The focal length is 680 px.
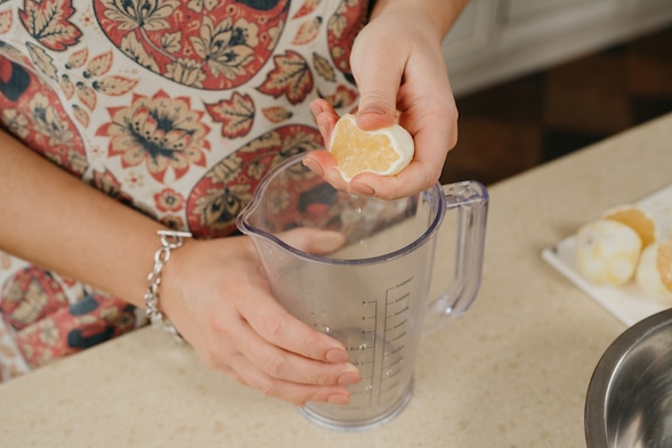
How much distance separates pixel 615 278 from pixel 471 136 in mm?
1638

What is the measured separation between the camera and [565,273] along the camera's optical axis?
2.44 ft

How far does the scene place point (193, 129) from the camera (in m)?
0.73

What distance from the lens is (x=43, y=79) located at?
2.23 ft

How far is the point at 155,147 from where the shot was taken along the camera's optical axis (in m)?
0.73

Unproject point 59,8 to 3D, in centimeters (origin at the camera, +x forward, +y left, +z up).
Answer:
(63, 25, 20)

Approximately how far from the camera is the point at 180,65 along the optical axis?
0.70 metres

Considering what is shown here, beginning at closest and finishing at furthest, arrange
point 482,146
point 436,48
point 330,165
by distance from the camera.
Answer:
point 330,165
point 436,48
point 482,146

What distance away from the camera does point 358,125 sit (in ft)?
1.79

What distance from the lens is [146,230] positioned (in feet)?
2.28

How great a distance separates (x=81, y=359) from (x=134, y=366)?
0.06m

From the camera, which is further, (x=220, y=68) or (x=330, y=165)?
(x=220, y=68)

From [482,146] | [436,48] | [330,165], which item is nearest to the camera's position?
[330,165]

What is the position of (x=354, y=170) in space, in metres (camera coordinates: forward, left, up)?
(0.55, -0.01, 0.04)

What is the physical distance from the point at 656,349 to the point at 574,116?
1.92 meters

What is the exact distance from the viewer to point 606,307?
0.71 m

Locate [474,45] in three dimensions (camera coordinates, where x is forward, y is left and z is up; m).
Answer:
(2.38, -0.48, 0.63)

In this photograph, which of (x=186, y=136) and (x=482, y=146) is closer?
(x=186, y=136)

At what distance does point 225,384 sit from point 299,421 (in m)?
0.09

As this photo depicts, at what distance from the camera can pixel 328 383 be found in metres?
0.58

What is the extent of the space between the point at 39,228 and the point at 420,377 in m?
0.40

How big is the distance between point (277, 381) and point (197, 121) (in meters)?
0.30

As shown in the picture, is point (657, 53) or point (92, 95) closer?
point (92, 95)
